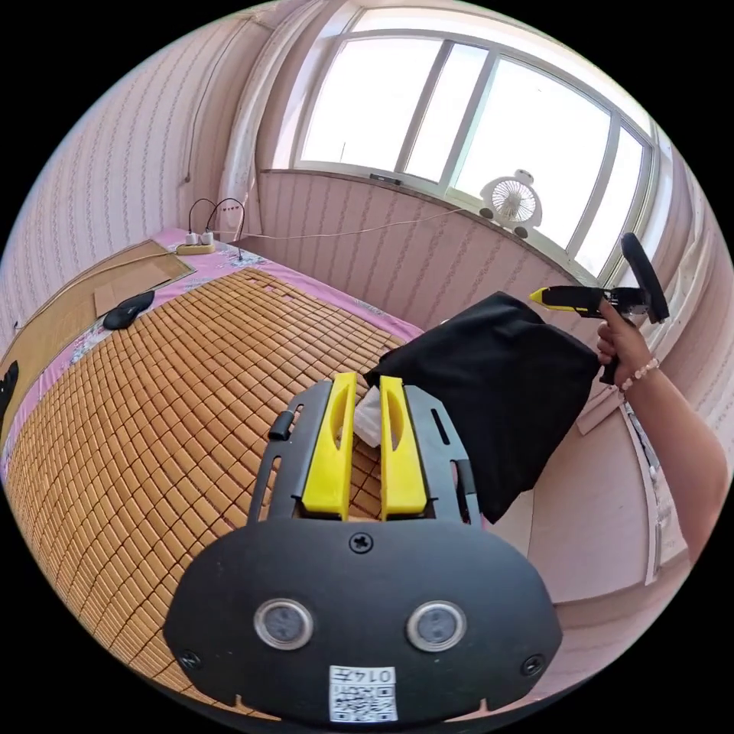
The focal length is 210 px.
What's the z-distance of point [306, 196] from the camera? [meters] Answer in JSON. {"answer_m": 1.068}
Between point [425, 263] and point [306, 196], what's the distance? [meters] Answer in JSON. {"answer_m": 0.899}
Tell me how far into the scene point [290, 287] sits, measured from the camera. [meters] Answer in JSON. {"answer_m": 0.629}
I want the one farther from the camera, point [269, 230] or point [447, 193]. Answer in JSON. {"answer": "point [269, 230]"}
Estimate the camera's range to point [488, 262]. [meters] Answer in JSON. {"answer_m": 0.856}
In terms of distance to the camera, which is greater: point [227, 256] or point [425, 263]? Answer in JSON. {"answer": "point [425, 263]"}
